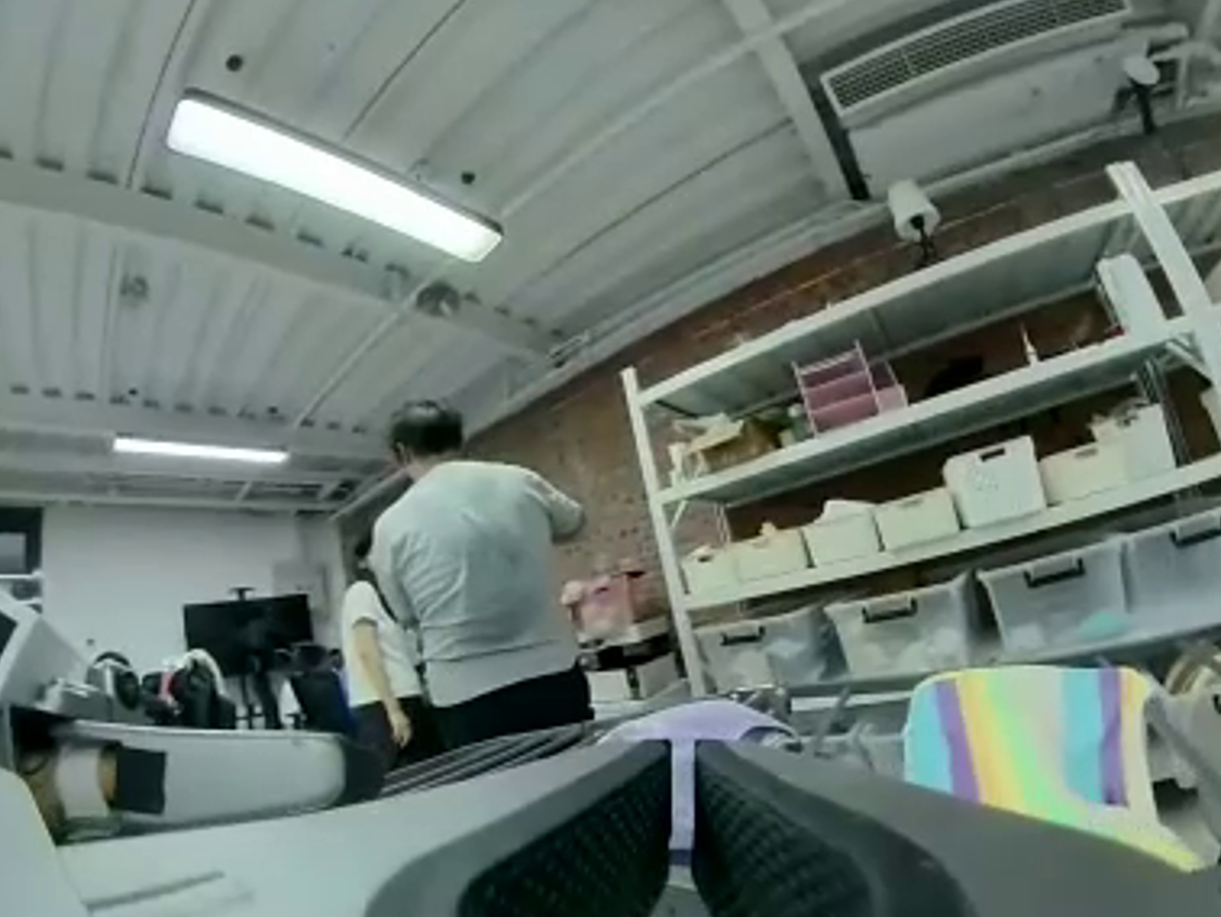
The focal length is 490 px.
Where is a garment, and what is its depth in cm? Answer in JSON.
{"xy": [463, 553], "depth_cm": 118.4}
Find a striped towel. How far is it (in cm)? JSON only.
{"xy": [1044, 744], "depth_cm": 34.0}
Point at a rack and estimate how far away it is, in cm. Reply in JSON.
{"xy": [915, 301], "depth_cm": 153.3}
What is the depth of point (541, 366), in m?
3.057
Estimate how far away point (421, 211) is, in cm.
142.3
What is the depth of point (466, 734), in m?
1.206
